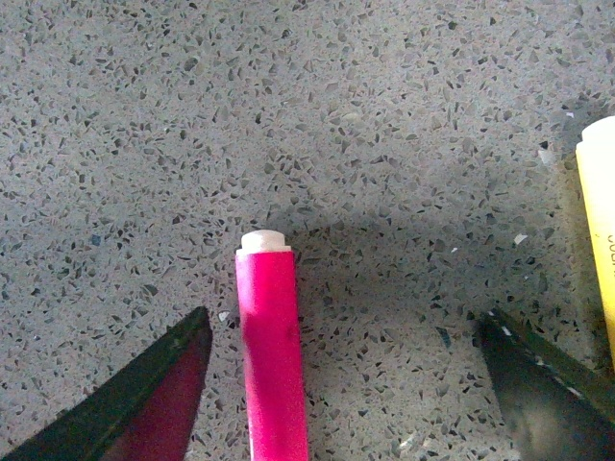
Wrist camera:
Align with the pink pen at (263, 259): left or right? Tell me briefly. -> Left, I think.
